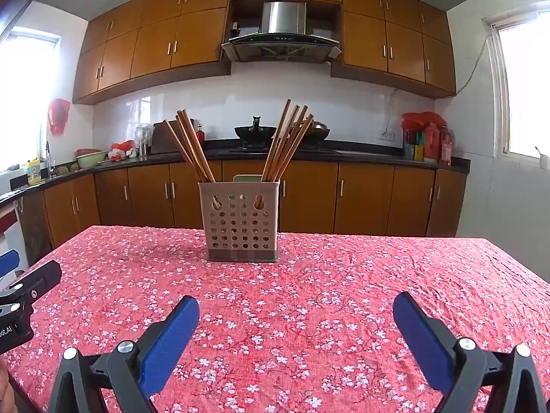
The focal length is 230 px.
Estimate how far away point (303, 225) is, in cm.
161.1
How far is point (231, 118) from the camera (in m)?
1.82
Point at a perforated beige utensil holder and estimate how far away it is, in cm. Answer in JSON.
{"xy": [241, 231], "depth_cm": 38.7}
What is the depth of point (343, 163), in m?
1.48
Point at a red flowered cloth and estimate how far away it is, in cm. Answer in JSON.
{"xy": [296, 373], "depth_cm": 19.9}
